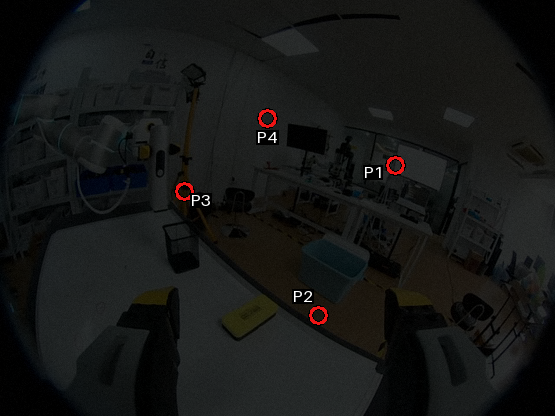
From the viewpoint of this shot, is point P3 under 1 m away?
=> Nope.
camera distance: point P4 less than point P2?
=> Nope.
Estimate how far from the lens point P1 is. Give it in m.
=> 1.73 m.
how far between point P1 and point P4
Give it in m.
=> 2.40 m.
